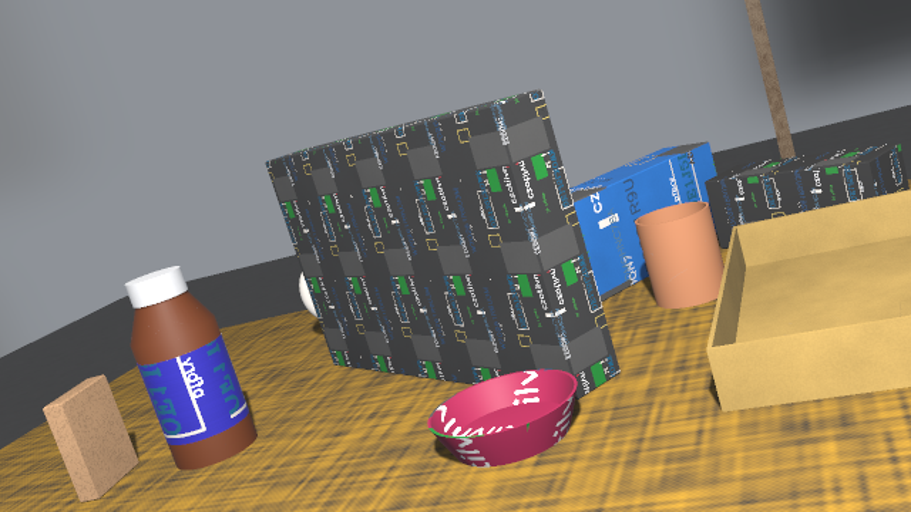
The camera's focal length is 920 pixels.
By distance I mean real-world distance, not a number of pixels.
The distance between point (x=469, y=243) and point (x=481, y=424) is 8.8cm.
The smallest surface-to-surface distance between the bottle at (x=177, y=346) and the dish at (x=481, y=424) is 13.6cm.
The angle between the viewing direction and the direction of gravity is 79 degrees.
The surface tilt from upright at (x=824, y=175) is 2 degrees.
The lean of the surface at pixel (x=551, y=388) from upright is 24 degrees.
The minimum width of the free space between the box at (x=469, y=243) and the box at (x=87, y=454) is 13.8cm.
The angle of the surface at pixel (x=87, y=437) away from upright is 0 degrees.
